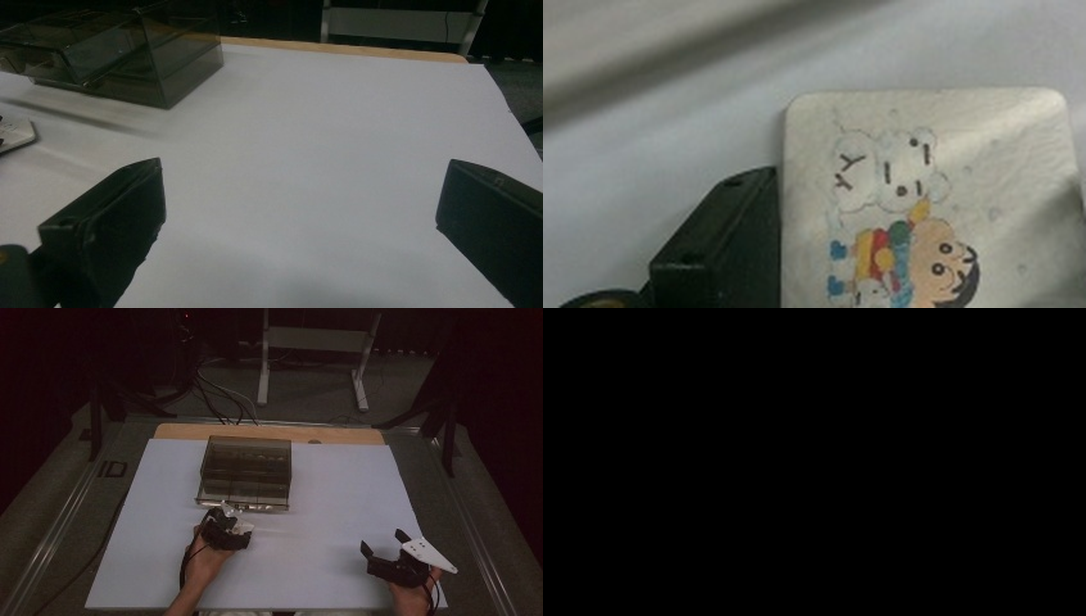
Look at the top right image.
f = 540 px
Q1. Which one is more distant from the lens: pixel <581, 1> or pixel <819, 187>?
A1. Pixel <581, 1>.

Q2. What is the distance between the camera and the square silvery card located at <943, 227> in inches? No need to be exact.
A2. About 3 inches.

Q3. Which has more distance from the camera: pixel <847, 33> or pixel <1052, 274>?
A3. Pixel <847, 33>.

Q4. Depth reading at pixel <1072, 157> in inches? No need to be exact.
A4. About 4 inches.

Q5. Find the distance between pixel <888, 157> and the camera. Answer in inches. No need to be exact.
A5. About 4 inches.

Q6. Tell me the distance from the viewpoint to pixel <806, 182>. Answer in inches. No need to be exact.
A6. About 4 inches.

